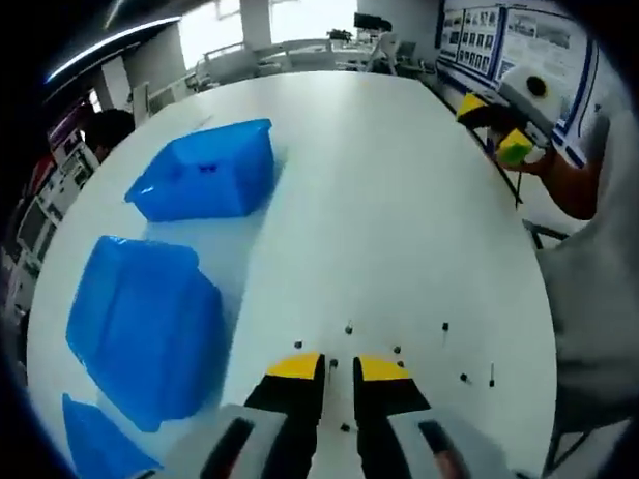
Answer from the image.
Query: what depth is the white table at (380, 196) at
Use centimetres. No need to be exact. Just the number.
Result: 21
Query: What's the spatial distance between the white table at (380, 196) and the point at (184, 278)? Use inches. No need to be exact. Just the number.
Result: 7
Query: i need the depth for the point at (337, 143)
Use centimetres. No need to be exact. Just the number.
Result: 27
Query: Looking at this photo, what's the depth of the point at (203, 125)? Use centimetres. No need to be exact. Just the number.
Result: 39
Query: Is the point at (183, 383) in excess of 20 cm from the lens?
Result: No.
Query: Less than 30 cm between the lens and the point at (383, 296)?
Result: Yes.
